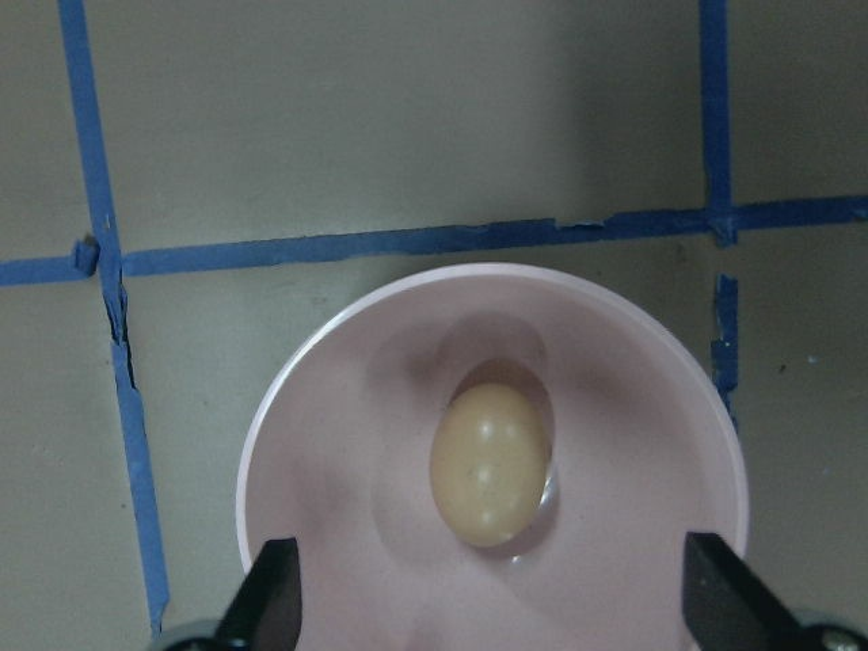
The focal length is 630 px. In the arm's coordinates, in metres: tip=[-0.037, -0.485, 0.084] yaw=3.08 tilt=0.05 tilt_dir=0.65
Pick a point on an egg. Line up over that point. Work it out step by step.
Egg: pixel (492, 446)
Where the gripper would land: (480, 472)
Gap right in the image ≈ 0.004 m
Gap up in the image ≈ 0.008 m
Image right, in the arm's axes = (cos(yaw), sin(yaw)) = (cos(3.08), sin(3.08)) = (-0.998, 0.062)
Image up, in the arm's axes = (-sin(yaw), cos(yaw)) = (-0.062, -0.998)
Move = gap right · image right + gap up · image up = 0.004 · (-0.998, 0.062) + 0.008 · (-0.062, -0.998) = (-0.004, -0.008) m
Goal = tip + move = (-0.037, -0.485) + (-0.004, -0.008) = (-0.041, -0.493) m
Distance to move = √((-0.004)² + (-0.008)²) = 0.009 m
Lined up before the move (within 0.02 m)? 0.009 < 0.02, so yes
